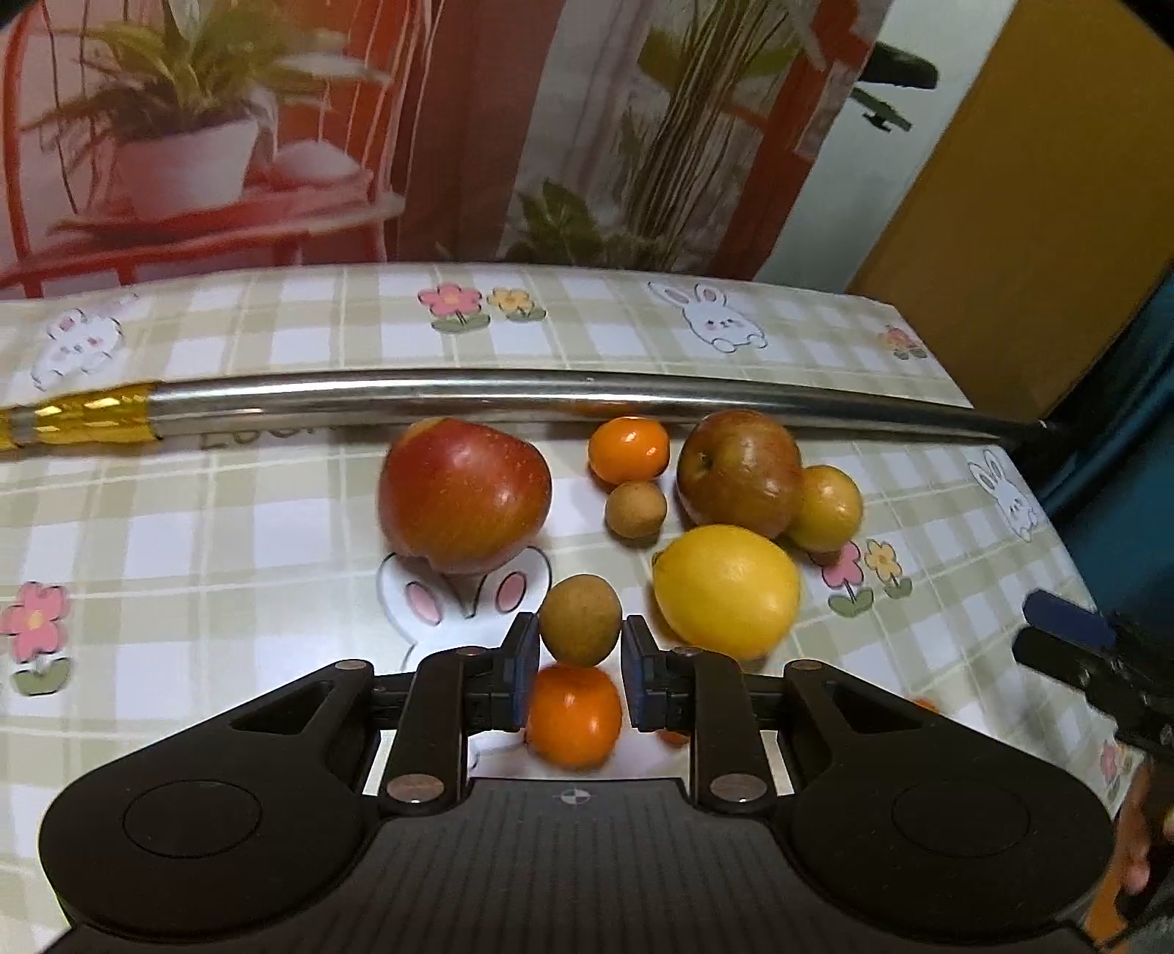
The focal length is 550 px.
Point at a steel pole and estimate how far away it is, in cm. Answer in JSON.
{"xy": [514, 397], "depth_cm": 25.6}
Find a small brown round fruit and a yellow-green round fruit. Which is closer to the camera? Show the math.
Small brown round fruit: pixel (580, 621), depth ≈ 13.8 cm
Yellow-green round fruit: pixel (826, 508), depth ≈ 25.1 cm
Depths: 13.8 < 25.1
Answer: small brown round fruit
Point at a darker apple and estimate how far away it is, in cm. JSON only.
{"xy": [738, 470], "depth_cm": 23.3}
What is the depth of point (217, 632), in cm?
17.4
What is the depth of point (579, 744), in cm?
17.1
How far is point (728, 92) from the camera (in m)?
0.456
